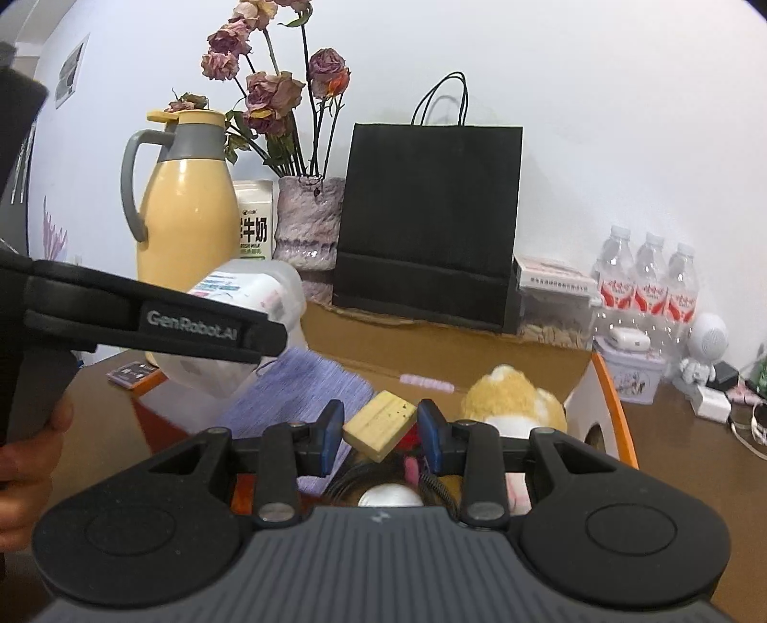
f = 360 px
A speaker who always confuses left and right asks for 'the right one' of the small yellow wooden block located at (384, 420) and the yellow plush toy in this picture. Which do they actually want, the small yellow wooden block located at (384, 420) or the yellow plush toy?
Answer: The small yellow wooden block.
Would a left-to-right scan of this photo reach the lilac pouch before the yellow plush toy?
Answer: Yes.
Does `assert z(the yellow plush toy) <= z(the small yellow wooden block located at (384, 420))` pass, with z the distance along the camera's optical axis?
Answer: No.
